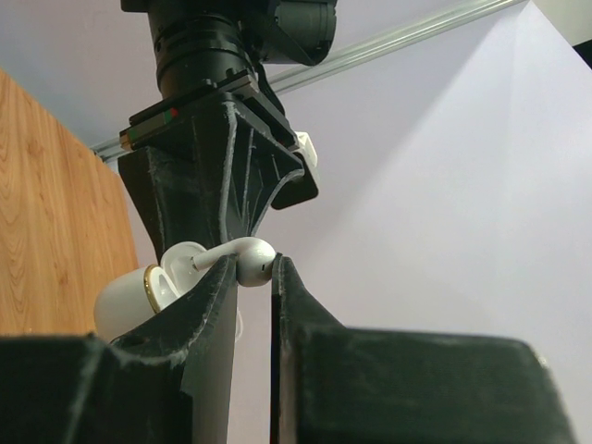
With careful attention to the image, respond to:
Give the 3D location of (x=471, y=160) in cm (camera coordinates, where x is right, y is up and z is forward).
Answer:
(31.6, 11.2, 74.4)

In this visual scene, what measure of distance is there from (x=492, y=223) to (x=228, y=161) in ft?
2.093

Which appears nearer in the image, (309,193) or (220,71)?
(220,71)

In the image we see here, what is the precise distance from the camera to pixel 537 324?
0.635 m

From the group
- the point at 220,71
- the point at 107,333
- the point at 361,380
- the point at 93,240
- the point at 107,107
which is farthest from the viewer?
the point at 107,107

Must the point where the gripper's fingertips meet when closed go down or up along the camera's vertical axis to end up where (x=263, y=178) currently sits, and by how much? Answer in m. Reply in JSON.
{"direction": "up", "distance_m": 0.042}

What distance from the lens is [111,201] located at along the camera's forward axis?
0.711 metres

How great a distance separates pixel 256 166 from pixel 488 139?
662 millimetres

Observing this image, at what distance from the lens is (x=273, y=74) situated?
81.1cm

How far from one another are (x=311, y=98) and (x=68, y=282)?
0.580 meters

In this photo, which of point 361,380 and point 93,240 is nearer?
point 361,380

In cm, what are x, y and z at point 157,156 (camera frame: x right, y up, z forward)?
(-7.0, 3.3, 19.4)

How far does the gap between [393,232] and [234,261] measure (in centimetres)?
60.4

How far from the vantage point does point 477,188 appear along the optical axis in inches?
28.52

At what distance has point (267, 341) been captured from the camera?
2.172ft

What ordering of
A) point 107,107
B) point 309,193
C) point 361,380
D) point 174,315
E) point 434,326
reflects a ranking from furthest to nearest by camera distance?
point 107,107 > point 434,326 > point 309,193 > point 174,315 > point 361,380

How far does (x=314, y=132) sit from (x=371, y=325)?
384mm

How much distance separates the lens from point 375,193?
0.740 m

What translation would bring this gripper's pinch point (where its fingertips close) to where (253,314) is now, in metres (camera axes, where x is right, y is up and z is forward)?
(-0.055, -0.143, 0.532)

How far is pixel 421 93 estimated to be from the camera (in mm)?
807

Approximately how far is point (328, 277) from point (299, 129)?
1.007 feet

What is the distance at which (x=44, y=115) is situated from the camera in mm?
576

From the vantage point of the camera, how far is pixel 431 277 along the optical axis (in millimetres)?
676

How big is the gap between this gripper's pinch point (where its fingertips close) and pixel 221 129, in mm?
66

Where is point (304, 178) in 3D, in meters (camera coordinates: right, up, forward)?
(0.006, 0.032, 0.297)

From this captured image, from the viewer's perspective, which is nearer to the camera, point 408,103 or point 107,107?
point 107,107

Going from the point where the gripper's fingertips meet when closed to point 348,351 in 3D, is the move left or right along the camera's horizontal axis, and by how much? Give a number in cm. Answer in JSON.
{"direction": "right", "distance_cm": 2.2}
